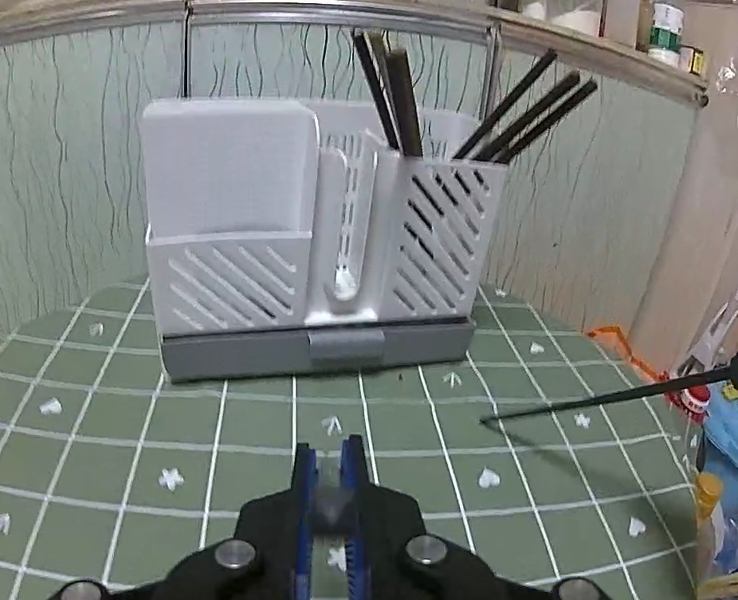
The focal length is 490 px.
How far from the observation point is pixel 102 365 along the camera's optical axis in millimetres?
328

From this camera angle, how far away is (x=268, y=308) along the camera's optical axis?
12.72 inches

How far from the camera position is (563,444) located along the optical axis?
323 mm

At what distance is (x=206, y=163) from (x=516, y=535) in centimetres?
28.9

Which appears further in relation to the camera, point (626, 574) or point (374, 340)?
point (374, 340)

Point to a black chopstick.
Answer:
[579,403]

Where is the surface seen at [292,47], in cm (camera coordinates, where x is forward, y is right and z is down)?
(63.5, -10.1, -36.6)

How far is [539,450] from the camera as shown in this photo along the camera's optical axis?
1.035ft

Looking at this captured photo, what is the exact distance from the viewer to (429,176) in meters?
0.309

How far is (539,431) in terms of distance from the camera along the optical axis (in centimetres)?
33.2

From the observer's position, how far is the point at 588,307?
0.904 metres

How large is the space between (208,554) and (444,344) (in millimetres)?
316

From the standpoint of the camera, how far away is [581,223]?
31.88 inches

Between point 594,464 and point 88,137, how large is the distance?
2.562 feet

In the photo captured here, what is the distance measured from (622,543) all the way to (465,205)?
24.5 cm

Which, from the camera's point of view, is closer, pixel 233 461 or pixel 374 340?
pixel 233 461

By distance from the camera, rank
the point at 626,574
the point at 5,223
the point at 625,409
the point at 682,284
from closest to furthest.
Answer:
the point at 626,574
the point at 625,409
the point at 5,223
the point at 682,284

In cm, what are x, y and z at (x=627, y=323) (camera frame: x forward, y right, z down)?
(94.0, 55.2, 4.0)
